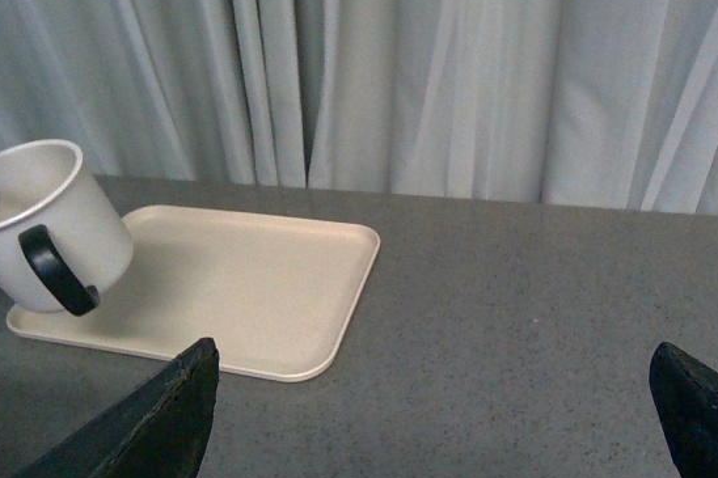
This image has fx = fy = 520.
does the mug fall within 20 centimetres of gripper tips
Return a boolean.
false

